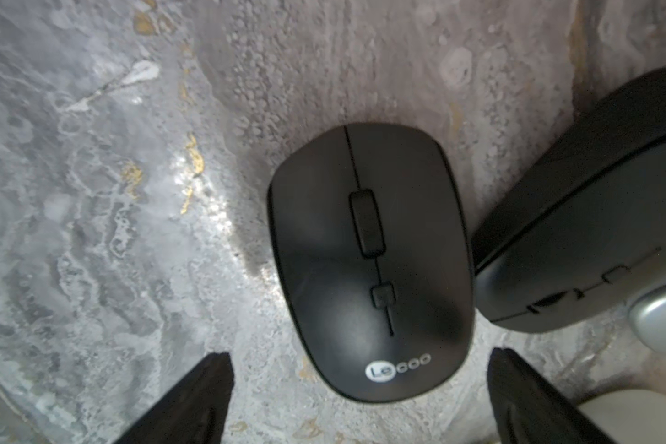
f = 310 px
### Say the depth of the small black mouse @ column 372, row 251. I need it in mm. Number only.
84

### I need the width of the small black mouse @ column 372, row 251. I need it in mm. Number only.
55

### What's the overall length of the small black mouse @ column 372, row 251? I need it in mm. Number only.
85

